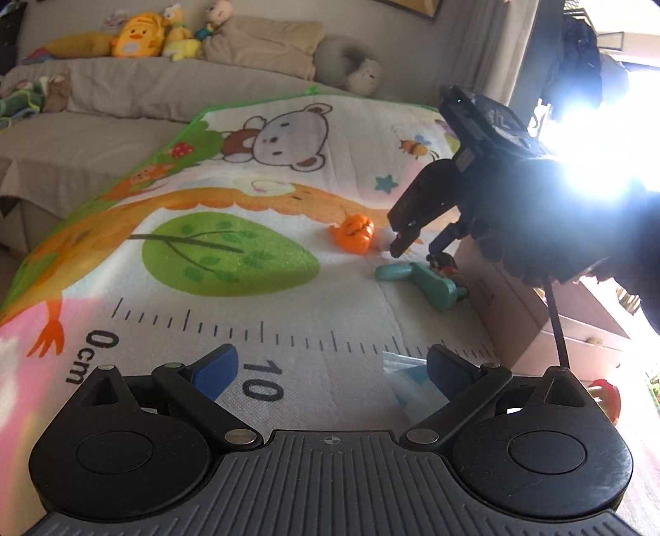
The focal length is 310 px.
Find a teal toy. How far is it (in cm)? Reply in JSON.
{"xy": [441, 292], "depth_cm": 28.8}
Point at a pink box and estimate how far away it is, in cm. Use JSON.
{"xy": [514, 315], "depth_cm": 25.1}
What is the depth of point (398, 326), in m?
0.250
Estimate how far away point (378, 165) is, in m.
0.582
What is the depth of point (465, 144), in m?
0.205
